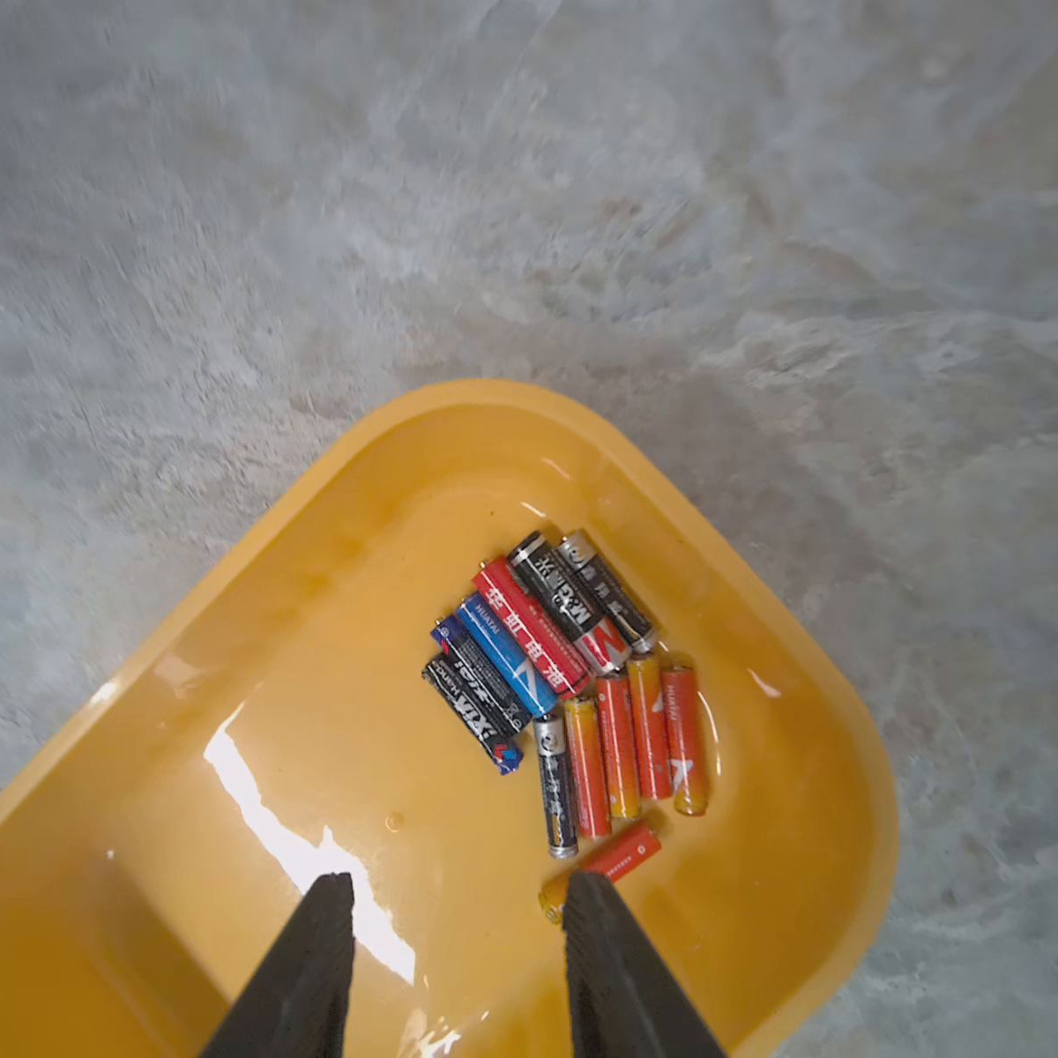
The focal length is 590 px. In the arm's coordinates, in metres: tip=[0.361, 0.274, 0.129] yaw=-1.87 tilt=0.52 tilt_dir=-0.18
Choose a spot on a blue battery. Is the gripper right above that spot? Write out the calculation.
Blue battery: at (493, 637)
Going straight down, the gripper lands at: (483, 737)
Offset right in the image ≈ 0.003 m
Offset up in the image ≈ 0.032 m
Image right, in the arm's axes = (cos(yaw), sin(yaw)) = (cos(-1.87), sin(-1.87)) = (-0.295, -0.956)
Image up, in the arm's axes = (-sin(yaw), cos(yaw)) = (0.956, -0.295)
Move = offset right * image right + offset up * image up = 0.003 * (-0.295, -0.956) + 0.032 * (0.956, -0.295) = (0.030, -0.012) m
Goal = tip + move = (0.361, 0.274) + (0.030, -0.012) = (0.391, 0.262) m
Distance to move = sqrt(0.030^2 + (-0.012)^2) = 0.032 m
Lined up (within 0.02 m)? 0.032 >= 0.02, so no
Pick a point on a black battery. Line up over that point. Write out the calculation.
Black battery: at (551, 725)
Going straight down, the gripper lands at: (483, 737)
Offset right in the image ≈ 0.023 m
Offset up in the image ≈ 0.005 m
Image right, in the arm's axes = (cos(yaw), sin(yaw)) = (cos(-1.87), sin(-1.87)) = (-0.295, -0.956)
Image up, in the arm's axes = (-sin(yaw), cos(yaw)) = (0.956, -0.295)
Move = offset right * image right + offset up * image up = 0.023 * (-0.295, -0.956) + 0.005 * (0.956, -0.295) = (-0.002, -0.023) m
Goal = tip + move = (0.361, 0.274) + (-0.002, -0.023) = (0.359, 0.251) m
Distance to move = sqrt((-0.002)^2 + (-0.023)^2) = 0.023 m
Already lined up (within 0.02 m)? 0.023 >= 0.02, so no
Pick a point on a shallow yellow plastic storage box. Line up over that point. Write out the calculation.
Shallow yellow plastic storage box: at (269, 758)
Going straight down, the gripper lands at: (483, 737)
Offset right in the image ≈ -0.077 m
Offset up in the image ≈ -0.010 m
Image right, in the arm's axes = (cos(yaw), sin(yaw)) = (cos(-1.87), sin(-1.87)) = (-0.295, -0.956)
Image up, in the arm's axes = (-sin(yaw), cos(yaw)) = (0.956, -0.295)
Move = offset right * image right + offset up * image up = -0.077 * (-0.295, -0.956) + (-0.010) * (0.956, -0.295) = (0.013, 0.077) m
Goal = tip + move = (0.361, 0.274) + (0.013, 0.077) = (0.374, 0.351) m
Distance to move = sqrt(0.013^2 + 0.077^2) = 0.078 m
Already lined up (within 0.02 m)? 0.078 >= 0.02, so no
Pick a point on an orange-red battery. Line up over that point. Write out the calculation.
Orange-red battery: at (687, 762)
Going straight down, the gripper lands at: (483, 737)
Offset right in the image ≈ 0.066 m
Offset up in the image ≈ -0.005 m
Image right, in the arm's axes = (cos(yaw), sin(yaw)) = (cos(-1.87), sin(-1.87)) = (-0.295, -0.956)
Image up, in the arm's axes = (-sin(yaw), cos(yaw)) = (0.956, -0.295)
Move = offset right * image right + offset up * image up = 0.066 * (-0.295, -0.956) + (-0.005) * (0.956, -0.295) = (-0.024, -0.062) m
Goal = tip + move = (0.361, 0.274) + (-0.024, -0.062) = (0.337, 0.212) m
Distance to move = sqrt((-0.024)^2 + (-0.062)^2) = 0.066 m
Already lined up (within 0.02 m)? 0.066 >= 0.02, so no
